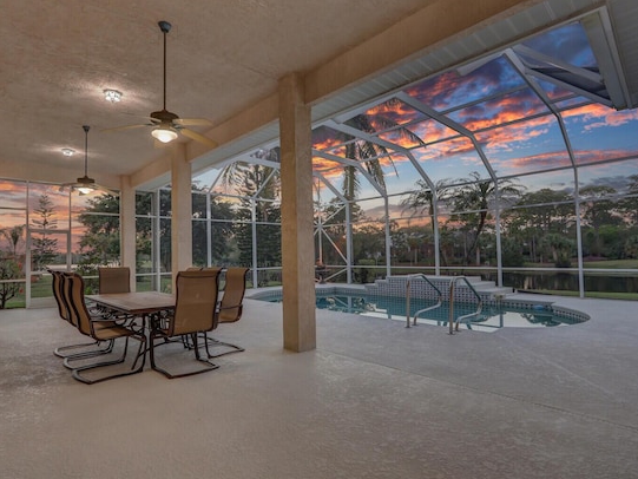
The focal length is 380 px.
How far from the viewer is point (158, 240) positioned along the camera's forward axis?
10498 millimetres

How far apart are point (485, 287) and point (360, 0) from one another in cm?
810

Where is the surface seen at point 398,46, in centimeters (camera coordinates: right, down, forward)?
(73, -180, 359)

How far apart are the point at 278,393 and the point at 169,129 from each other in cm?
263

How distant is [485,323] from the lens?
699 cm

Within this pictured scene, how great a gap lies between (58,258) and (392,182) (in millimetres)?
9288

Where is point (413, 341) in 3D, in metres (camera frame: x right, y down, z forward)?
(1.18, 1.29, 4.87)

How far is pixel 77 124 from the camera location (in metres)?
5.87

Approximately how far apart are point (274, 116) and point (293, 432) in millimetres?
3972

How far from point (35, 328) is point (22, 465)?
4.99 metres

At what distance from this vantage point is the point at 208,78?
454cm

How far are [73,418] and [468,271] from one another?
1015 cm

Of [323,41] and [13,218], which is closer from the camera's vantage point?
[323,41]

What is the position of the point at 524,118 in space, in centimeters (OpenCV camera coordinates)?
(400, -237, 769)

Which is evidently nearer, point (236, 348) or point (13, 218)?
point (236, 348)

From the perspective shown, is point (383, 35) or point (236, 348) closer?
point (383, 35)

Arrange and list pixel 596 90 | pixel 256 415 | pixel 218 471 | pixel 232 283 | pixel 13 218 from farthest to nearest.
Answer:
pixel 13 218
pixel 596 90
pixel 232 283
pixel 256 415
pixel 218 471

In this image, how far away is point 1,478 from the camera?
183cm

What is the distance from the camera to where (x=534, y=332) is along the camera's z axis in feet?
17.4

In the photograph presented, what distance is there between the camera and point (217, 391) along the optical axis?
3.10 meters

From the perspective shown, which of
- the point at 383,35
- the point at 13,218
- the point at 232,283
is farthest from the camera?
the point at 13,218

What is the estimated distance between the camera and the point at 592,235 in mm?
9711

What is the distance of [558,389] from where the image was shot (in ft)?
10.4
